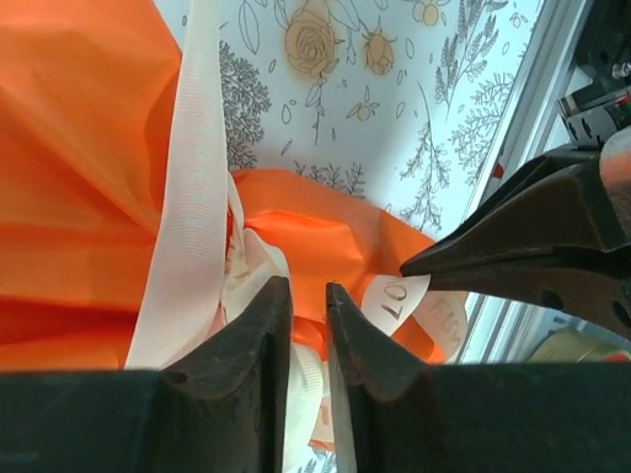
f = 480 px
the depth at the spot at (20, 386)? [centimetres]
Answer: around 3.3 centimetres
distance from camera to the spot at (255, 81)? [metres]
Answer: around 0.211 metres
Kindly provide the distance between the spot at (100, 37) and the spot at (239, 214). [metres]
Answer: around 0.067 metres
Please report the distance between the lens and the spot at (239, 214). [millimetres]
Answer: around 163 millimetres
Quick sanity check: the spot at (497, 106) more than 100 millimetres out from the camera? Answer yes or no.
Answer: yes
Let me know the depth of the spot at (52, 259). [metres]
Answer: around 0.146 metres
